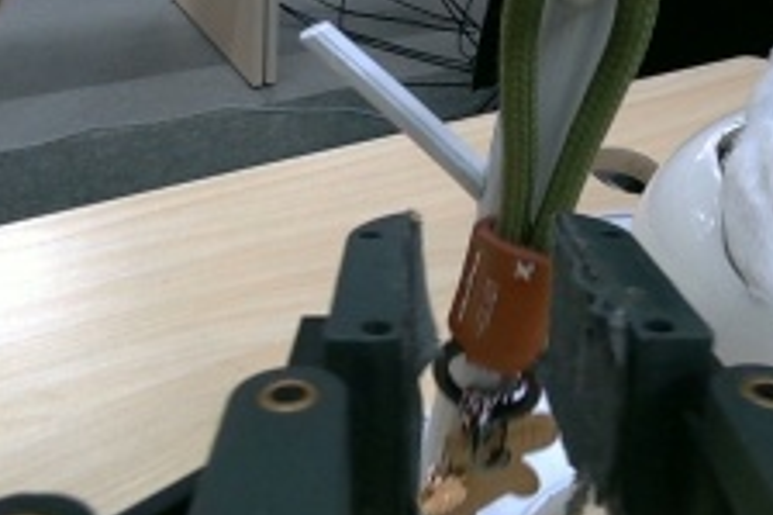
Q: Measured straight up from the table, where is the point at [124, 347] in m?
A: It's 0.000 metres up.
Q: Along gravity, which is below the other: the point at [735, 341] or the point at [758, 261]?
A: It's the point at [735, 341].
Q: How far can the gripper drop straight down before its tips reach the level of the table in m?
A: I'd estimate 0.157 metres.
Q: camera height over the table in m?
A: It's 0.229 metres up.
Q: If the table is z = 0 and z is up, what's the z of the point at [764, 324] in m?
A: Its height is 0.083 metres.
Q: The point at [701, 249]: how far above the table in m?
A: Its height is 0.090 metres.
